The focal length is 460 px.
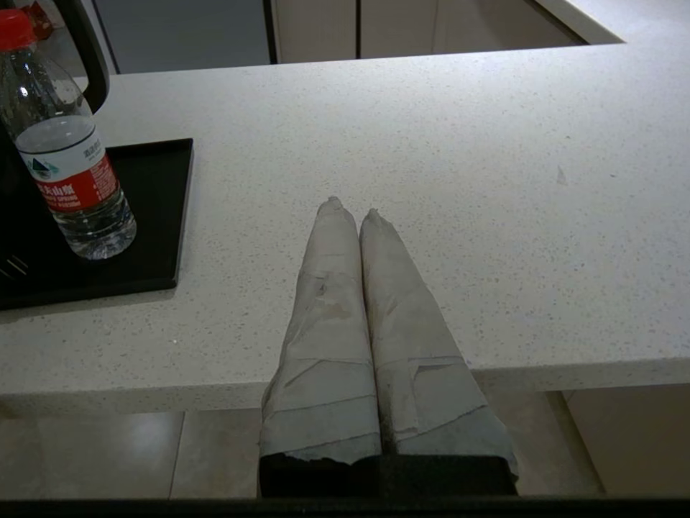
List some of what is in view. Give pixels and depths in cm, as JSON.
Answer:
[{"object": "bottle", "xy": [60, 151], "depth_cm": 35.5}]

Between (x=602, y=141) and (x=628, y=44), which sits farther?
(x=628, y=44)

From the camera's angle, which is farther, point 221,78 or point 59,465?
point 59,465

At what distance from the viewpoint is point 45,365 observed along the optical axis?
0.353m

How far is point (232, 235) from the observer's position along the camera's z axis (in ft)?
1.510

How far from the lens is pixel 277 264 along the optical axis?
431 millimetres

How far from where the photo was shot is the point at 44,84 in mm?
339

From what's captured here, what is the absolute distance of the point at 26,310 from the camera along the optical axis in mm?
391

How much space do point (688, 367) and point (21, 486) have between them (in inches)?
54.25

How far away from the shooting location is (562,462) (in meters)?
1.077

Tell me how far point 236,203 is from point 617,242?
0.381 metres

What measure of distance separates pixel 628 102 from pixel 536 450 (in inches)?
31.41

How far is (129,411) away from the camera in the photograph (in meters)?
0.352

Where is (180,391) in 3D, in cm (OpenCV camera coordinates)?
(-12.5, 10.0, 34.4)

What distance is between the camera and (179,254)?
1.402ft

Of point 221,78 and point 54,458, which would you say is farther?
point 54,458

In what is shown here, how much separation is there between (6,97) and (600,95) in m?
0.706

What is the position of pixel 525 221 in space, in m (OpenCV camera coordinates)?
(0.178, -0.037, 0.472)
